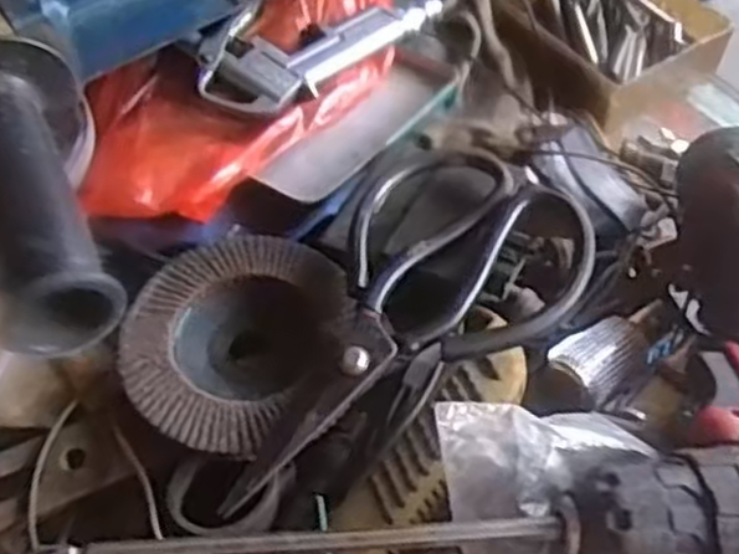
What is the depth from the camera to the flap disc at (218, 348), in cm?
37.6
